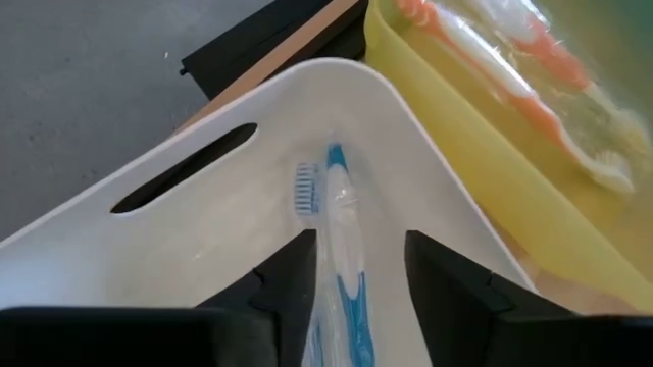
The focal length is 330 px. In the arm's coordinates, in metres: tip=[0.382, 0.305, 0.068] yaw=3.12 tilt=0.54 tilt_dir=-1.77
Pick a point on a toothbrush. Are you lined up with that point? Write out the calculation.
Toothbrush: at (606, 167)
Going straight down, the gripper lands at: (341, 245)
Error right in the image ≈ 0.146 m
Error up in the image ≈ 0.040 m
Image right, in the arm's axes = (cos(yaw), sin(yaw)) = (cos(3.12), sin(3.12)) = (-1.000, 0.022)
Image up, in the arm's axes = (-sin(yaw), cos(yaw)) = (-0.022, -1.000)
Move = error right * image right + error up * image up = 0.146 * (-1.000, 0.022) + 0.040 * (-0.022, -1.000) = (-0.147, -0.037) m
Goal = tip + move = (0.382, 0.305) + (-0.147, -0.037) = (0.235, 0.268) m
Distance to move = sqrt((-0.147)^2 + (-0.037)^2) = 0.152 m
Lined up (within 0.02 m)? 0.152 >= 0.02, so no
